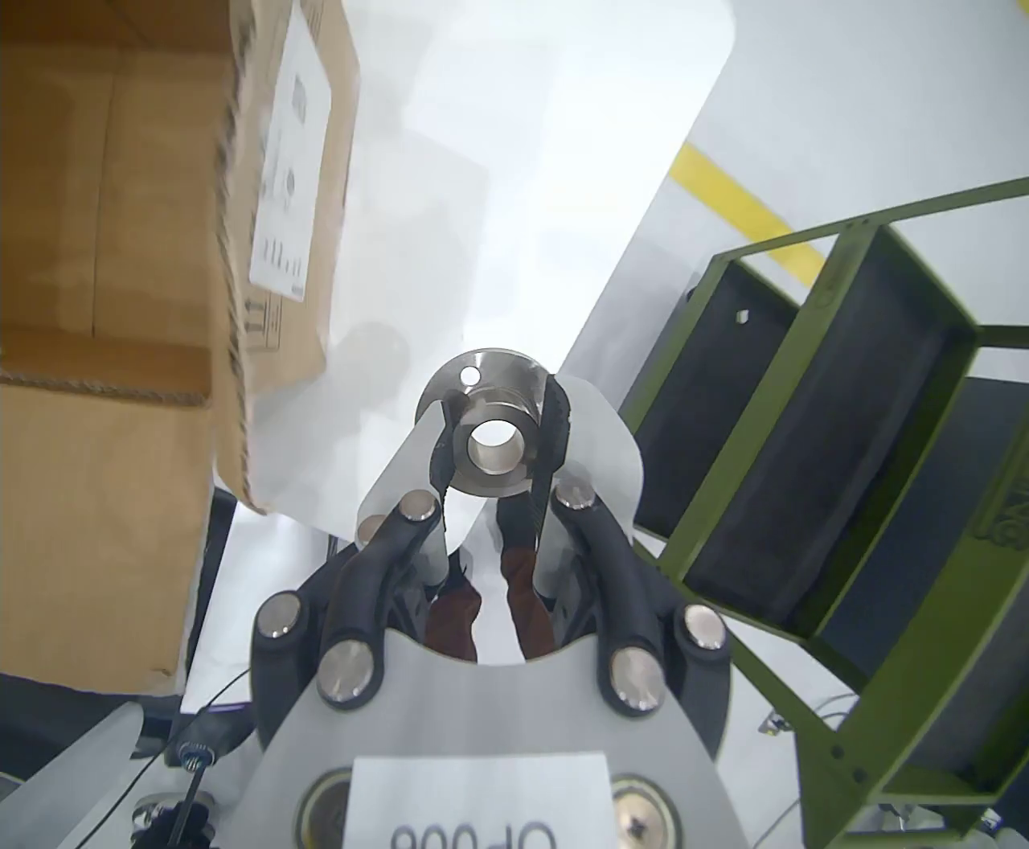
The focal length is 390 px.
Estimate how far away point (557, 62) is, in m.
0.297
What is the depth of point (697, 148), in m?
0.923
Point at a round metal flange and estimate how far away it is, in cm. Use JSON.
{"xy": [494, 384], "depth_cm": 13.8}
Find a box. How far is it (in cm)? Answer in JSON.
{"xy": [141, 119], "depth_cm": 26.6}
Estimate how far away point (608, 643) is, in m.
0.060
